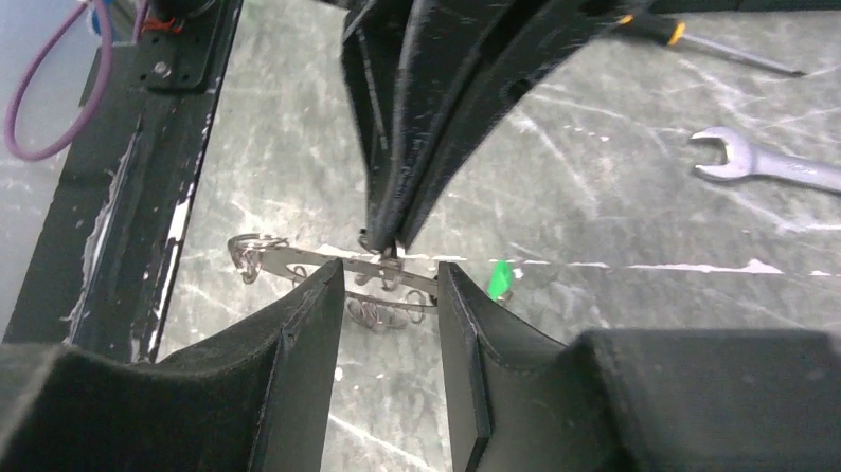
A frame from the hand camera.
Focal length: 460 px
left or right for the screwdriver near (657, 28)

That's right.

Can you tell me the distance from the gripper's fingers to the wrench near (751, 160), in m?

Close to 0.317 m.

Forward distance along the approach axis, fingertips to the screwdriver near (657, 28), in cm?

Approximately 26.9 cm.

